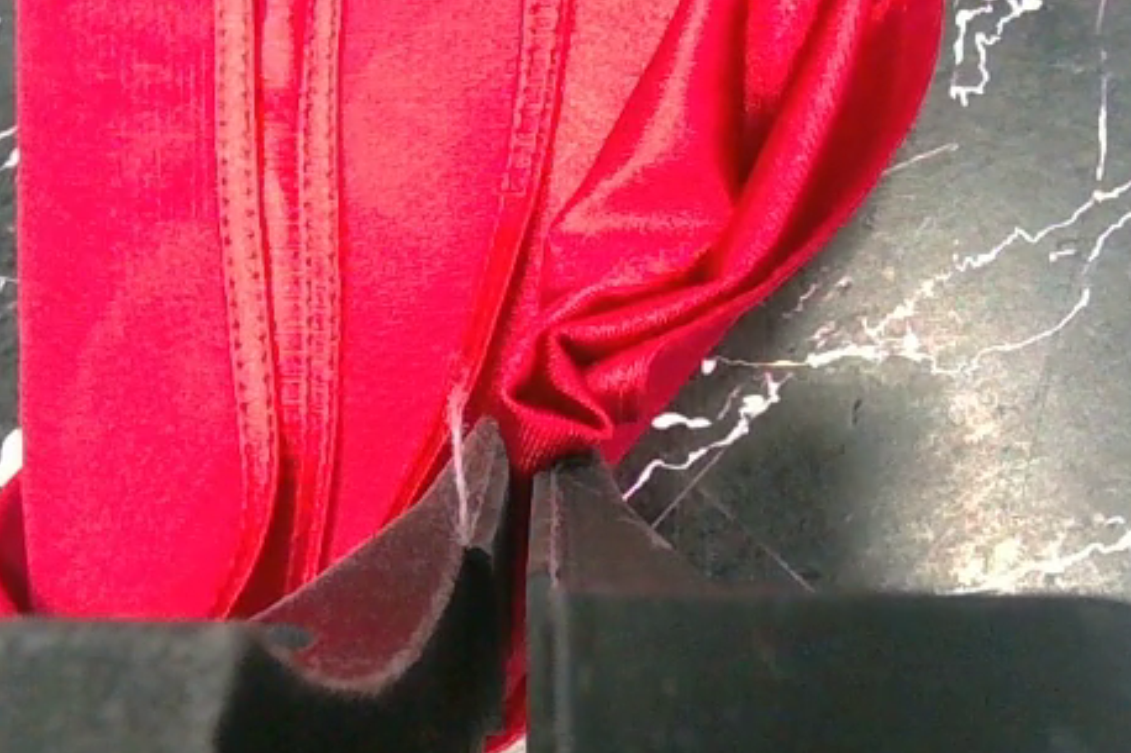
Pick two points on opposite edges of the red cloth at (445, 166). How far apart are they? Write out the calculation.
Real size ≈ 16.3 cm
Opposite edges: (20, 166), (882, 166)
Size in the image = 882 - 20 = 862 px
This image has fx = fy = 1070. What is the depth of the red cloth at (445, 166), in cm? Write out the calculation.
Depth = focal length × real size / size in the image = 1070 × 16.3 / 862 = 20.2 cm
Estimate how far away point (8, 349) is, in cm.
22.3
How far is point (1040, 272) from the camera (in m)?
0.177
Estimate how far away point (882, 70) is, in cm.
18.0
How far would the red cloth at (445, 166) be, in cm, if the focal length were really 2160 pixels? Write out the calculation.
Depth = focal length × real size / size in the image = 2160 × 16.3 / 862 = 40.8 cm
